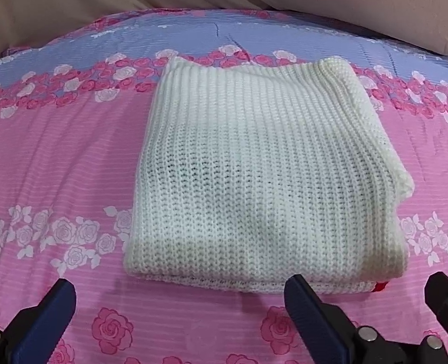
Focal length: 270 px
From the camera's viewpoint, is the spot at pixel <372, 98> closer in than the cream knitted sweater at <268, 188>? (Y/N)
N

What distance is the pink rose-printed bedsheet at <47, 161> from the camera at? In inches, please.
approx. 11 in

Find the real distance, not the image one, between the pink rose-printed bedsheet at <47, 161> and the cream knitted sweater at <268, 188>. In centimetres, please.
approx. 26 cm

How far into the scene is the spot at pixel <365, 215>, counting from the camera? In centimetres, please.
approx. 17 cm

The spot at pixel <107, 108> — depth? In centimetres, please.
approx. 33 cm

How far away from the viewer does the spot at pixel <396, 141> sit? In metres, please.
approx. 0.31 m

